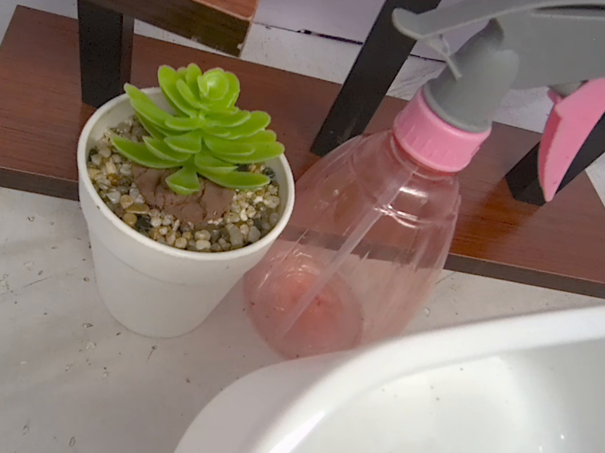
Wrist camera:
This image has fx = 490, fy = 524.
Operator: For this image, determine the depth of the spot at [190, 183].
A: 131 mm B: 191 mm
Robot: B
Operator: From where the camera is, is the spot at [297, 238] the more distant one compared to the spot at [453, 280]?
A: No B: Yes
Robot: A
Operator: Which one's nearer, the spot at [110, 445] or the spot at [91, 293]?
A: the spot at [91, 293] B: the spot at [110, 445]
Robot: B
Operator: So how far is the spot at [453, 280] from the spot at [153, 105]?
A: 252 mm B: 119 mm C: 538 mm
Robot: A
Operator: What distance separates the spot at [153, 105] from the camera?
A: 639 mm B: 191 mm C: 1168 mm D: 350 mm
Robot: B
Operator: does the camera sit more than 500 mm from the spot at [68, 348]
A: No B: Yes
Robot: A
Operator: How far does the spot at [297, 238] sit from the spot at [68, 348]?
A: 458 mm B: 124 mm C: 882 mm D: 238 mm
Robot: B
